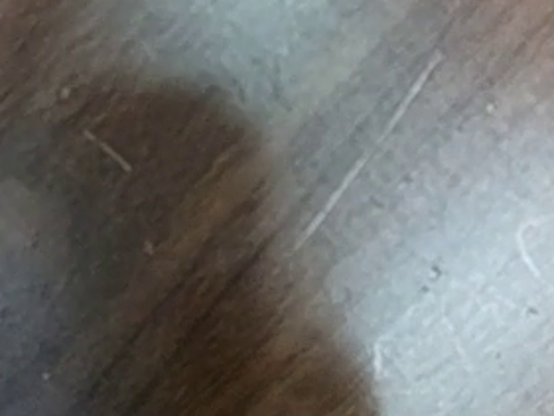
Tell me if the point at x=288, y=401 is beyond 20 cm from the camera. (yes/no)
No

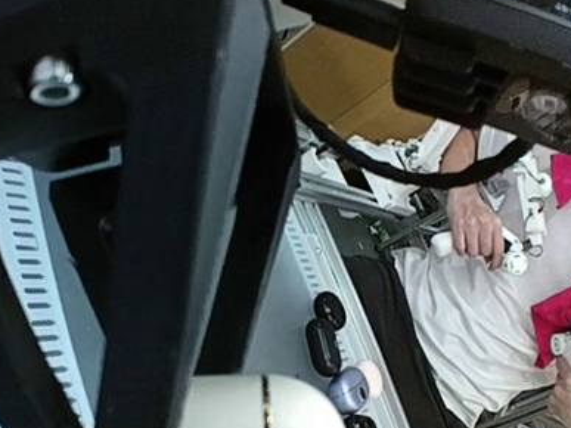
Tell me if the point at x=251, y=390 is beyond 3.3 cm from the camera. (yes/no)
Yes

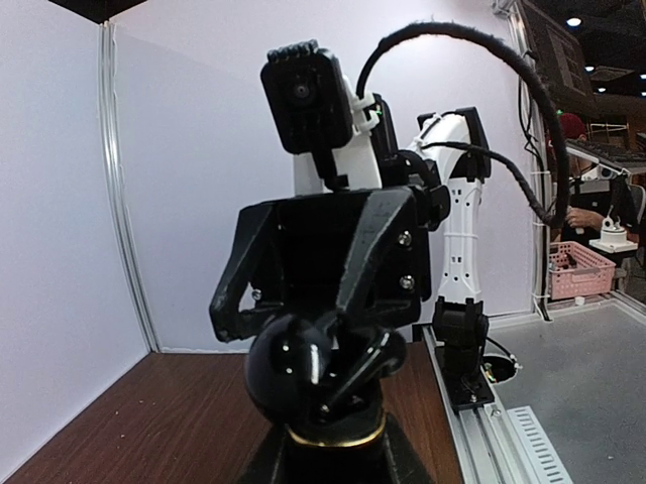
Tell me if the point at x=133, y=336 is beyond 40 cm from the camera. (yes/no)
Yes

